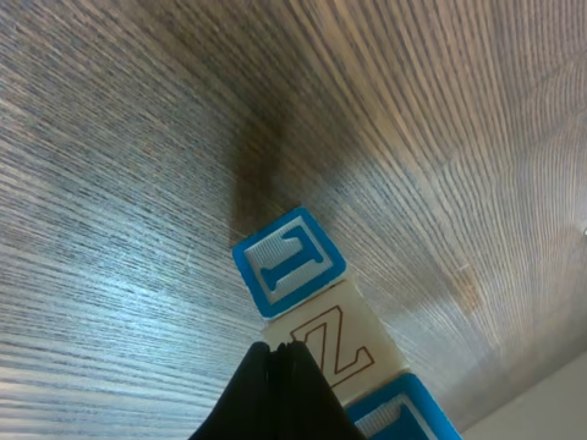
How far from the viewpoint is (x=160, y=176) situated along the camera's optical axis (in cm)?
10.3

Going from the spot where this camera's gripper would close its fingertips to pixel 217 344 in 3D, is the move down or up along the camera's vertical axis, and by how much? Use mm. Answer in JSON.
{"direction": "down", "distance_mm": 20}

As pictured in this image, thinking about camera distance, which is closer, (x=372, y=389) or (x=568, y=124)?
(x=372, y=389)

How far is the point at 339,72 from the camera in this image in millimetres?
106

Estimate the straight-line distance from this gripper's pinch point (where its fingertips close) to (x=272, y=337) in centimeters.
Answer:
1.6

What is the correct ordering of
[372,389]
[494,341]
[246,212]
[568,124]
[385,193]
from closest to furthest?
[372,389]
[246,212]
[385,193]
[568,124]
[494,341]

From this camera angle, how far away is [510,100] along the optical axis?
148 millimetres

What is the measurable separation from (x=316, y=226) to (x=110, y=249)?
0.061m

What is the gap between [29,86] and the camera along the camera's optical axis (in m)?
0.075

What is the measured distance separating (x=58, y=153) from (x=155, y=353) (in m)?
0.097

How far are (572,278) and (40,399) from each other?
0.417 m

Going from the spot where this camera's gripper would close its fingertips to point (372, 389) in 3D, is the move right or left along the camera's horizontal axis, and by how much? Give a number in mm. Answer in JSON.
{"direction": "right", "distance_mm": 23}

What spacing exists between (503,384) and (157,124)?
717mm

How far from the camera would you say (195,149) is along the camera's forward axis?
0.334ft

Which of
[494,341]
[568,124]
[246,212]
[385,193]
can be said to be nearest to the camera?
[246,212]

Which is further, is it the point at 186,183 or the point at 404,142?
the point at 404,142

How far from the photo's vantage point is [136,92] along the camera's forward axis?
0.281ft

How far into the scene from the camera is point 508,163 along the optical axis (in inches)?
6.99

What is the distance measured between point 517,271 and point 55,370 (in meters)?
0.288

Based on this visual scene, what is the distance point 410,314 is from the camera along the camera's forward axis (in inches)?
9.82

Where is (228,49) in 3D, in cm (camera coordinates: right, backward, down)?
(-1.5, -8.9, -3.8)

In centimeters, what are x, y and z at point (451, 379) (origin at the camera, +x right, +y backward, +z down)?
(17.3, -43.7, 17.5)

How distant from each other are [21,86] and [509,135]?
16.6 centimetres

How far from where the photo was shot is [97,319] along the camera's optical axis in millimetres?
127

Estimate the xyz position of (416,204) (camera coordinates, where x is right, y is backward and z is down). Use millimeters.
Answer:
(51, -167, -6)

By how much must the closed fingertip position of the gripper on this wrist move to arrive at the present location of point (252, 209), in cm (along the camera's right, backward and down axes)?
(-0.9, -3.0, -3.7)
